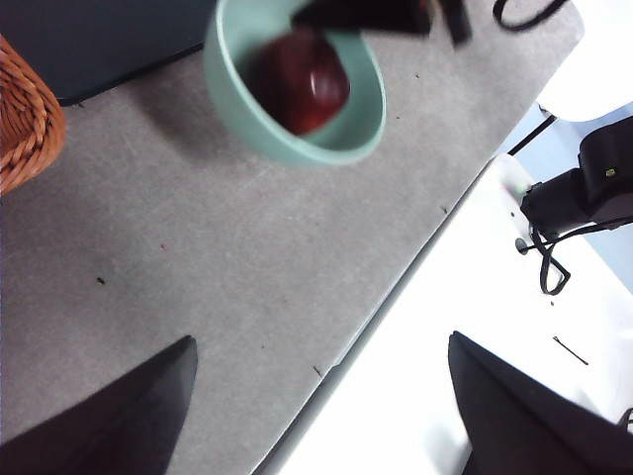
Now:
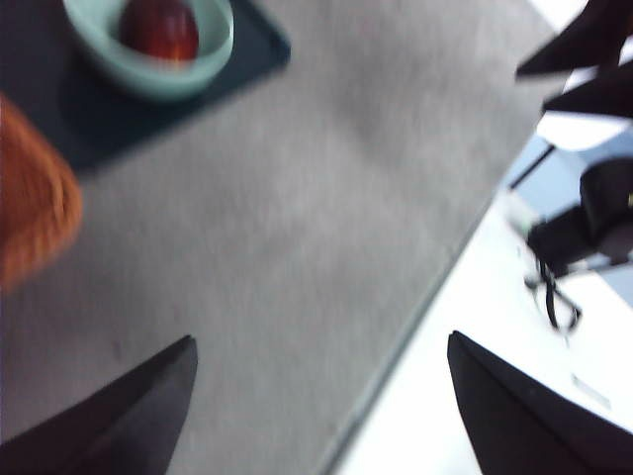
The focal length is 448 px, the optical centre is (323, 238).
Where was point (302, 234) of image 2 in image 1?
[296, 179]
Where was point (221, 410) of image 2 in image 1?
[207, 345]
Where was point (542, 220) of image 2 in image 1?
[538, 185]
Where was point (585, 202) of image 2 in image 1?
[584, 167]
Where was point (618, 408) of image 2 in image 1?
[597, 372]
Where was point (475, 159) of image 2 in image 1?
[476, 119]
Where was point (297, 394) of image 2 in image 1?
[283, 335]
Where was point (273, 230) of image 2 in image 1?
[267, 173]
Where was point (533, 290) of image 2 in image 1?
[524, 254]
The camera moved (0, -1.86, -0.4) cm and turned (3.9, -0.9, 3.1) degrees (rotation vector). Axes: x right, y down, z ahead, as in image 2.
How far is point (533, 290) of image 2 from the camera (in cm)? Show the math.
Same point in image 1: (524, 254)
Lens distortion: small
With the camera's turn undone = (524, 254) rotated by (-3.9, 0.9, -3.1) degrees = (535, 274)
Shift in y = 274 - 290 = -16 px
Pixels from centre = 274 - 238 = 36 px
Depth = (focal length * move down - pixels from centre * move ahead) / shift = (448 * (-1.86) - 36 * (-0.4)) / (-16) = (-833.28 - (-14.4)) / (-16) = -818.88 / (-16) = 51.2 cm
